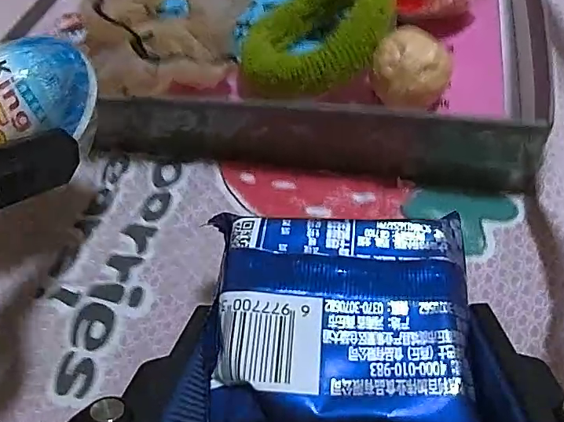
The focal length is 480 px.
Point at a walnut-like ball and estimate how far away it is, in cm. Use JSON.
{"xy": [411, 70], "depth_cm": 18.1}
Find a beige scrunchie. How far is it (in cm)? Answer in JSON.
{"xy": [162, 11], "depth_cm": 21.1}
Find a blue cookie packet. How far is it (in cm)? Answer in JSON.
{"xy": [346, 332], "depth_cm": 9.8}
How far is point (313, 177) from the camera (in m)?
0.190
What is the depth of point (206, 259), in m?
0.167
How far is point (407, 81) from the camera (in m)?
0.183
